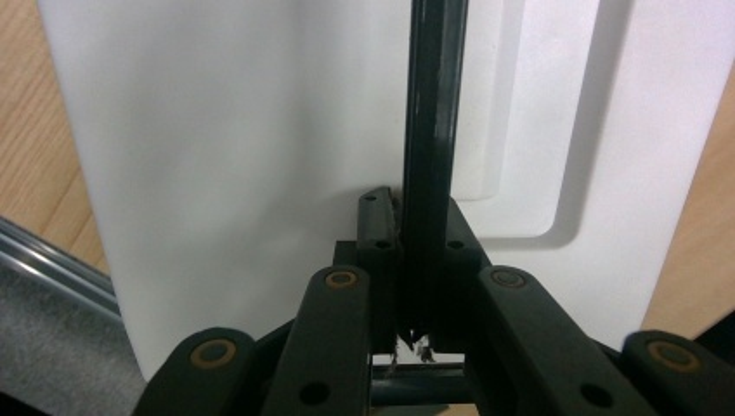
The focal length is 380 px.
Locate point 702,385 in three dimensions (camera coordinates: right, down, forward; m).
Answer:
(0.046, 0.024, 0.051)

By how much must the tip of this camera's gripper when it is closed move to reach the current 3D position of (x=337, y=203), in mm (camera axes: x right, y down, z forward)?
(-21, -8, 24)

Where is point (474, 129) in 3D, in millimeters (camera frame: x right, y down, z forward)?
(38, -28, 133)

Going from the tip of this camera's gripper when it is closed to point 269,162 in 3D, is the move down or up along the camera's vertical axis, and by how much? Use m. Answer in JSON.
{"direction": "up", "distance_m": 0.023}

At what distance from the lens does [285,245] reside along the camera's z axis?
145 millimetres

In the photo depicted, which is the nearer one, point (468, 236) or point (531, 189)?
point (468, 236)

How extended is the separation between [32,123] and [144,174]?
39 mm

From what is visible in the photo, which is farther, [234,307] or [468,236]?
[234,307]

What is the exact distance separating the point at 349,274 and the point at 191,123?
8.5 cm

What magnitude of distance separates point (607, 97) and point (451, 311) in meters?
0.102

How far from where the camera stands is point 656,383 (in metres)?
0.053

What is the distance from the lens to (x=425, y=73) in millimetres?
69

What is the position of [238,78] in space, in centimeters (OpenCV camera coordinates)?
(-4.1, -4.2, 12.1)

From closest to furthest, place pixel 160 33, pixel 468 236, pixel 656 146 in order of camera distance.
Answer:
1. pixel 468 236
2. pixel 160 33
3. pixel 656 146

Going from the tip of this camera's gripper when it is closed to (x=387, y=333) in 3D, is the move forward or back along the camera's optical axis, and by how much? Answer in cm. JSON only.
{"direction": "back", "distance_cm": 3.3}

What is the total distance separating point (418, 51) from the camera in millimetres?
68

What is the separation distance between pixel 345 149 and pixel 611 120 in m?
0.095

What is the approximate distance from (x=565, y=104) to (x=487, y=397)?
10.5cm

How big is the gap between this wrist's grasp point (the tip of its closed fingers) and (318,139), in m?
0.044

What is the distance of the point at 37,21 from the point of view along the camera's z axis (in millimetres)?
114

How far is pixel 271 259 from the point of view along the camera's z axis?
14.7cm

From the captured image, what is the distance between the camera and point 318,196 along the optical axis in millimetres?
139

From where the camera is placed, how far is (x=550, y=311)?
0.065 metres

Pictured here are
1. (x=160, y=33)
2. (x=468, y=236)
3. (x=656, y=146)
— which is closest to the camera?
(x=468, y=236)

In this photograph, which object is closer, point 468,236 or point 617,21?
point 468,236

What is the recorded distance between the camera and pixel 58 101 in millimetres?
124

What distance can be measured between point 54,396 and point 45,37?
115.3 cm
